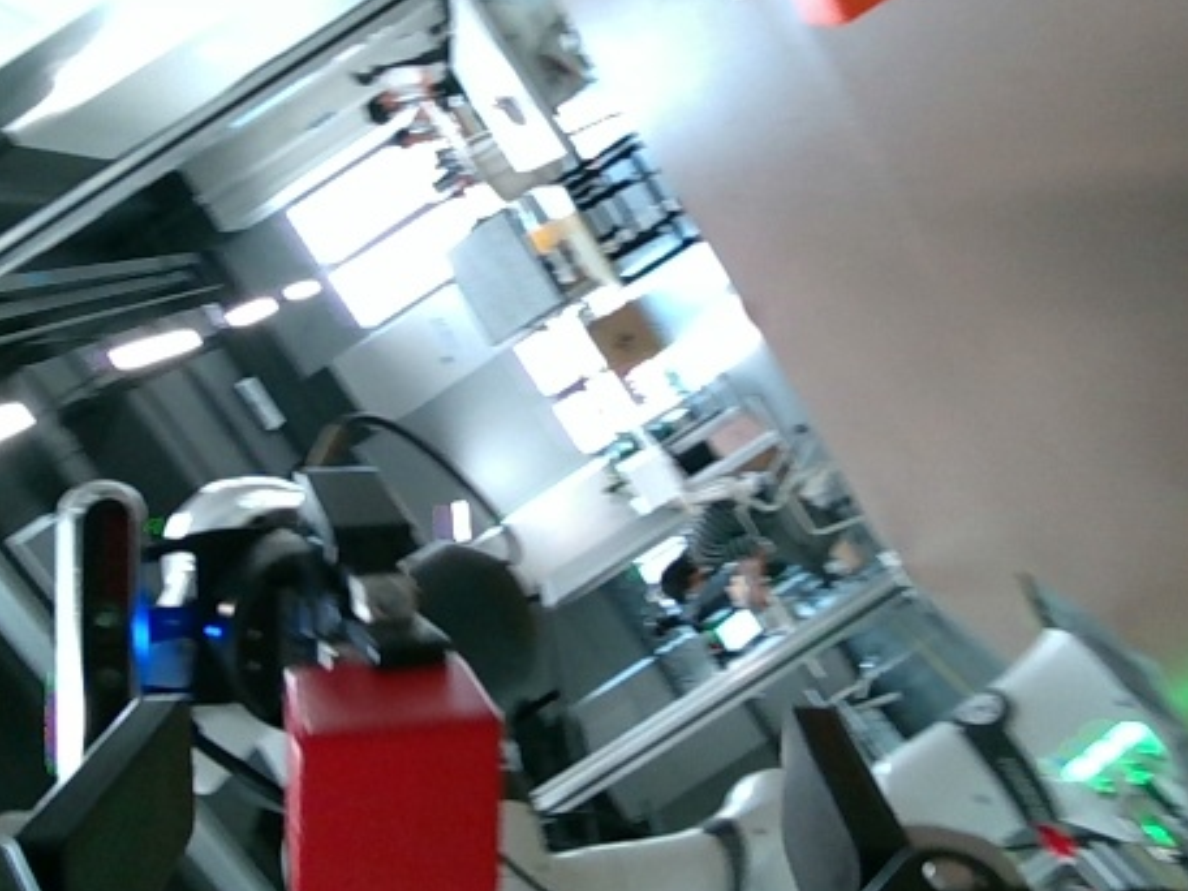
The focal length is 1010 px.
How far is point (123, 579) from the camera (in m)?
0.347
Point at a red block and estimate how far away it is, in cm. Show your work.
Location: (392, 780)
Endpoints: (287, 793), (498, 793)
Span in the image = 498 - 287 = 211 px
Actual span: about 6.3 cm
Distance = focal length * actual span / span in the image = 1010 * 6.3 / 211 = 30.2 cm
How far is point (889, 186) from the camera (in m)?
0.739
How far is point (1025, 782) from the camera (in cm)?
88.7
